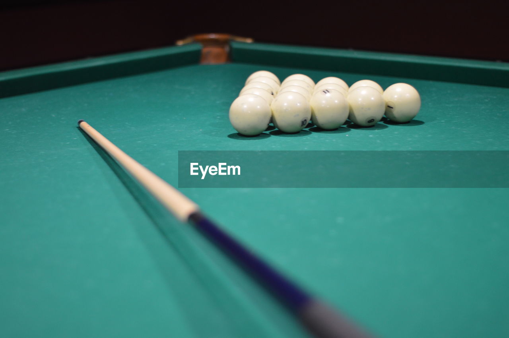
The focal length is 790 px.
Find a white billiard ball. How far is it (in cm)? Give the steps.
Position in the image: (250, 114)
Endpoints: (242, 95), (257, 134)
Size in the image = sqrt((257 - 242)**2 + (134 - 95)**2) = 42 px
True size ~ 7.0 cm
Depth = focal length * true size / size in the image = 790 * 7.0 / 42 = 131.7 cm
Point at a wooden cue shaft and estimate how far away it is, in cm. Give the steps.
Position in the image: (255, 266)
Endpoints: (78, 122), (365, 337)
Size in the image = sqrt((365 - 78)**2 + (337 - 122)**2) = 359 px
True size ~ 32.8 cm
Depth = focal length * true size / size in the image = 790 * 32.8 / 359 = 72.2 cm
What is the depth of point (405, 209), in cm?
98.0
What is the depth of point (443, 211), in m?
0.975
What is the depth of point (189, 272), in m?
0.844
